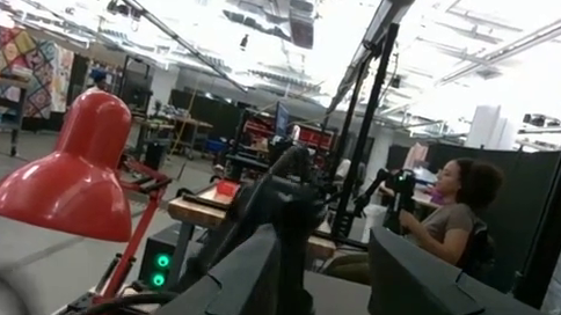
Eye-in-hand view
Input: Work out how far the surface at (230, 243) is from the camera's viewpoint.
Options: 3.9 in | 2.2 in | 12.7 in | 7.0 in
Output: 12.7 in
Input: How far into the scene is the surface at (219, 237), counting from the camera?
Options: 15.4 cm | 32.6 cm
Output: 32.6 cm
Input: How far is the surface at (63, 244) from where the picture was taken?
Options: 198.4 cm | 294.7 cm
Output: 294.7 cm
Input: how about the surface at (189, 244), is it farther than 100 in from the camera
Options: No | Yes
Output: No
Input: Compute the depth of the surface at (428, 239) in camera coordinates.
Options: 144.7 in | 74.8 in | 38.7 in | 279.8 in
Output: 74.8 in
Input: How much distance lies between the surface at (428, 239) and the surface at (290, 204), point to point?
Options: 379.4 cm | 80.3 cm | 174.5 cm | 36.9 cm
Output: 174.5 cm
